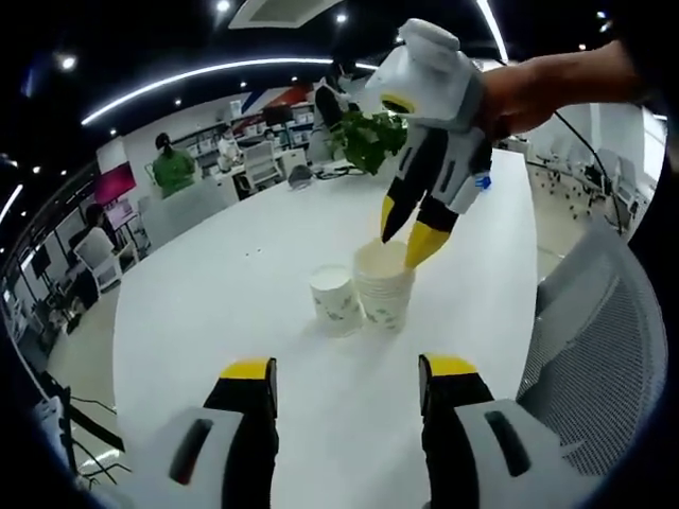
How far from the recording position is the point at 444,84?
0.10 m

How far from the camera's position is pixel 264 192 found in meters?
1.10

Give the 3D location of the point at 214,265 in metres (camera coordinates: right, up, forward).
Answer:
(-0.355, -0.031, 0.542)

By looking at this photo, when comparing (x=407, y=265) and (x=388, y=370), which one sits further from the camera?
(x=388, y=370)

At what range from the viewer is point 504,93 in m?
0.11

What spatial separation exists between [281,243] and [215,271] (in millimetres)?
194

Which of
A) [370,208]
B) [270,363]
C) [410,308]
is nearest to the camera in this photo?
[270,363]

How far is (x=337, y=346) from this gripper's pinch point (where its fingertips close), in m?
0.18

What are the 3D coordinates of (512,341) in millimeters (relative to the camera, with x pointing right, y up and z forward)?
(232, -121, 226)

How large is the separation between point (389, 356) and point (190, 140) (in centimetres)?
501.2

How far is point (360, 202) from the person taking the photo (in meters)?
0.72

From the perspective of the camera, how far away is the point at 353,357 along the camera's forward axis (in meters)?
0.27

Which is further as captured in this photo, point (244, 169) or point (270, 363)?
point (244, 169)

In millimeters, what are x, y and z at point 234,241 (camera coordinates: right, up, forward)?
(-344, 41, 647)

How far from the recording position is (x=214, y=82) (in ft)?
9.79

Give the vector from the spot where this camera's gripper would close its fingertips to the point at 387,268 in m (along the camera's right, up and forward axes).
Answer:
(0.053, 0.033, 0.136)

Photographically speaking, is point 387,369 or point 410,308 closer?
point 387,369

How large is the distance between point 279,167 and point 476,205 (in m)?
2.94

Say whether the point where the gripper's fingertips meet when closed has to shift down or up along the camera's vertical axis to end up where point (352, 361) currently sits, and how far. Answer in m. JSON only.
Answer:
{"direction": "down", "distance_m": 0.088}

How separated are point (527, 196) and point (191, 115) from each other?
5337 millimetres

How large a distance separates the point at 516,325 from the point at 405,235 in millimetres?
314

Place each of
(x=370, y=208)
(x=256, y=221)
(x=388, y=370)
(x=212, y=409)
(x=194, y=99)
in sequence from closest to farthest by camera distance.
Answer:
(x=212, y=409) < (x=388, y=370) < (x=370, y=208) < (x=256, y=221) < (x=194, y=99)

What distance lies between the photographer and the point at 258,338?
321 millimetres

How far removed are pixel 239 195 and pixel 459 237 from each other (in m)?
2.94

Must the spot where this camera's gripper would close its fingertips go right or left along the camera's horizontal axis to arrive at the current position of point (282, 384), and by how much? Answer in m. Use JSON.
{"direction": "left", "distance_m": 0.078}

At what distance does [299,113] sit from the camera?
4.84 metres

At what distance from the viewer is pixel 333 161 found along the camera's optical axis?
138.5 cm
